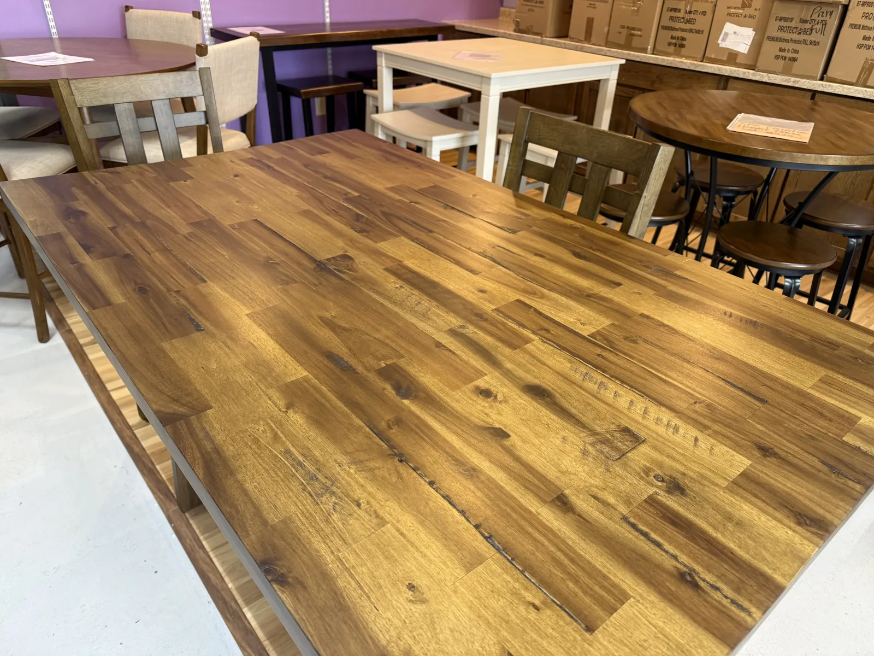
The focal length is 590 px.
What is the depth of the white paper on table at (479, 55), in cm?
271.7
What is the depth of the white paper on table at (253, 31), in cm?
359.2
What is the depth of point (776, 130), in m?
2.043
